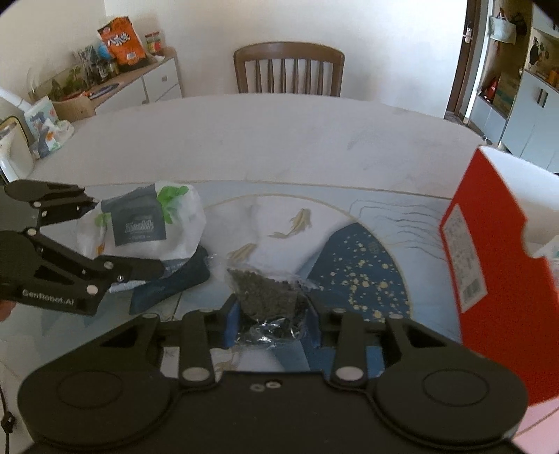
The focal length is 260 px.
[request] From where this photo was taken, how far away is the white table at (279, 139)? A rough figure will do.
[reply] 36 cm
[request] What distance separates the patterned mat at (363, 265) from the pack at (153, 223)? A rough figure will do.
[reply] 18 cm
[request] For the log: distance between the white table at (279, 139) and the wooden chair at (289, 51)? A rough figure will do.
[reply] 79 cm
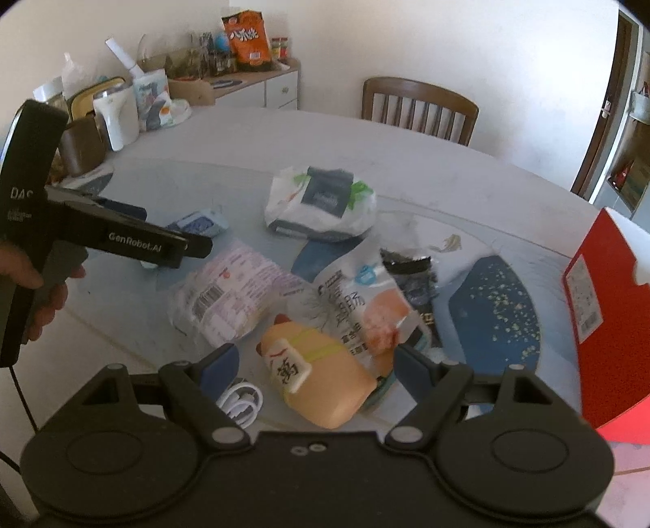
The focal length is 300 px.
[request] From where this photo was taken, how far away is the white jug at (118, 118)? A rough figure will do.
[reply] 42 cm
[request] What distance separates the white snack bag at (357, 301) from the blue packet at (199, 221)? A rough figure will do.
[reply] 19 cm
[request] For the log: distance between the tag at (291, 369) and the black packet at (410, 276)? A rough figure will do.
[reply] 11 cm
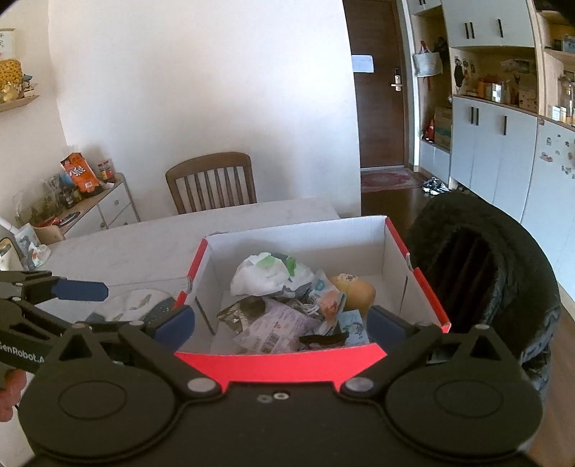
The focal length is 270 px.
[request] From where this photo was taken, how far away is the tabletop at (144, 248)? A rough figure will do.
[reply] 62 cm
[request] What distance separates the pale packet at (272, 328) from the black coat at (502, 273)? A rough figure will do.
[reply] 43 cm
[request] For the log: distance between the patterned plate at (133, 301) and the white bag at (270, 275)? A rough figure will do.
[reply] 31 cm
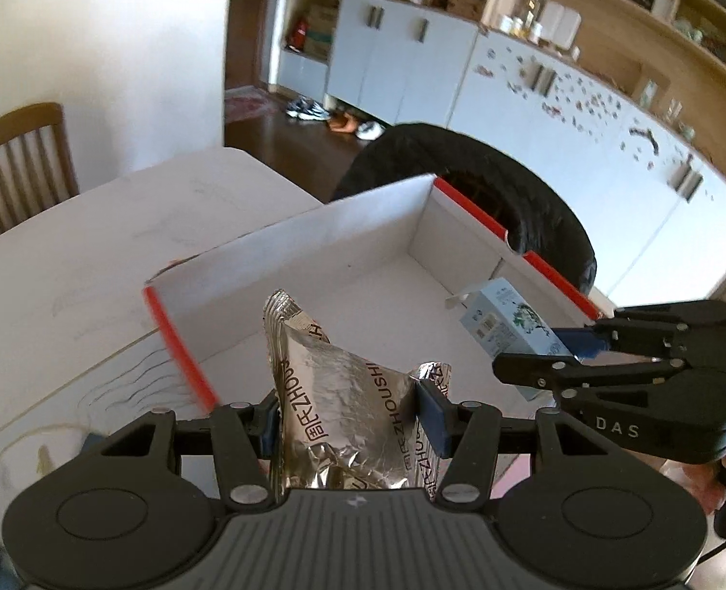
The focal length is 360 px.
[request] From where this photo was taken, how far away is the pale table at (94, 250)? A rough figure will do.
[reply] 33 cm
[request] What distance separates pixel (380, 6) from the crinkled silver foil snack bag at (345, 395)? A rough figure will do.
[reply] 231 cm
[request] For the log: distance between the pale table at (94, 250) and pixel (257, 101)? A rough figure will do.
[reply] 260 cm
